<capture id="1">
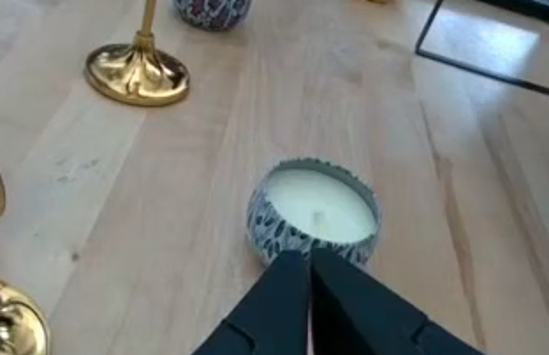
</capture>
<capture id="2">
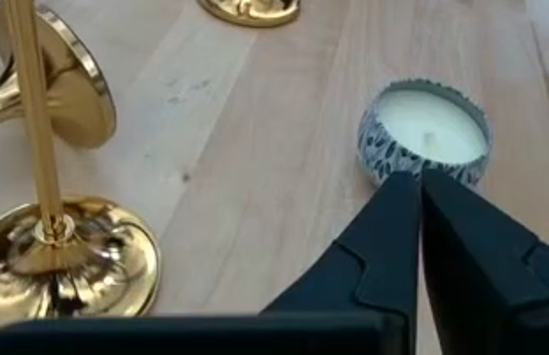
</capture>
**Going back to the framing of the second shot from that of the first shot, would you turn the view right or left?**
left

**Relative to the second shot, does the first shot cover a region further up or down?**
up

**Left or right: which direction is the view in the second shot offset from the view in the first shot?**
left

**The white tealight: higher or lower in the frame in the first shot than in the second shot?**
lower

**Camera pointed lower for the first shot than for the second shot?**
no

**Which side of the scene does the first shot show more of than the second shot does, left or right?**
right

